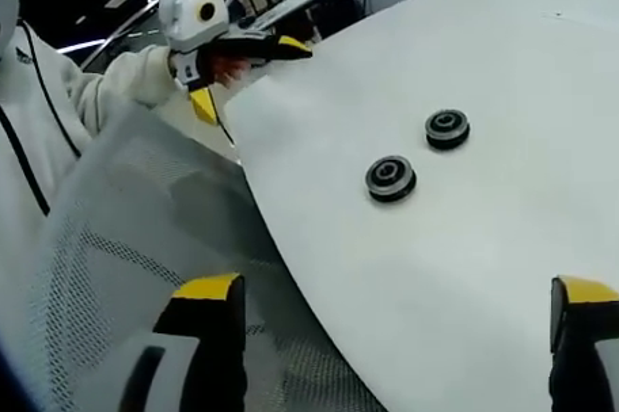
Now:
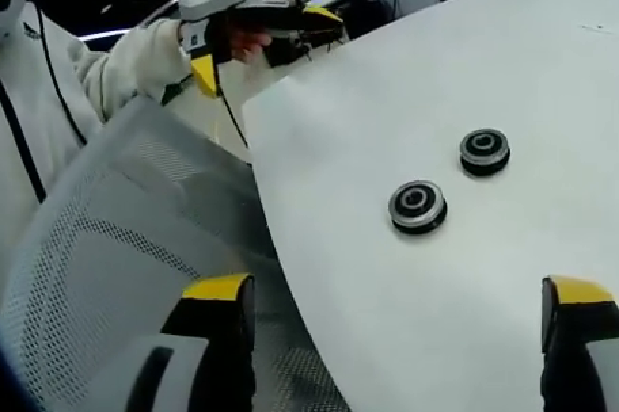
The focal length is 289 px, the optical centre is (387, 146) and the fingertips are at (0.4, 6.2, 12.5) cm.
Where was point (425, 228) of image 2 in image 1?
[397, 195]
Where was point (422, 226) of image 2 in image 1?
[393, 194]
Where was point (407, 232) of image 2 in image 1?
[381, 200]
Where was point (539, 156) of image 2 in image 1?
[497, 131]
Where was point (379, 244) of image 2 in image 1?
[356, 213]
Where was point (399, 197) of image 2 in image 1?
[374, 170]
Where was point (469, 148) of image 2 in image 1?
[432, 126]
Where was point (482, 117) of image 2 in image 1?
[445, 100]
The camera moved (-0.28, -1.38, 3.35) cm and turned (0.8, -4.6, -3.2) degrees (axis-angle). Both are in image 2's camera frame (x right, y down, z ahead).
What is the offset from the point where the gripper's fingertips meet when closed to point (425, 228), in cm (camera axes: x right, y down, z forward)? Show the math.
In image 1: (397, 195)
Lens distortion: too large to triangulate
Depth ≈ 20.1 cm
Right of the camera ≈ 2.7 cm
Down from the camera ≈ 5.9 cm
From the fingertips = (right, down, depth) - fingertips = (2.7, 5.9, 20.1) - (0.4, 6.2, 12.5) = (2.3, -0.3, 7.6) cm
Between the fingers? no
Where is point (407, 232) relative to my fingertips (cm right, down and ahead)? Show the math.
In image 1: (381, 200)
Lens distortion: too large to triangulate
Depth ≈ 20.9 cm
Right of the camera ≈ 1.5 cm
Down from the camera ≈ 6.4 cm
From the fingertips = (right, down, depth) - fingertips = (1.5, 6.4, 20.9) - (0.4, 6.2, 12.5) = (1.1, 0.2, 8.4) cm
Between the fingers? no
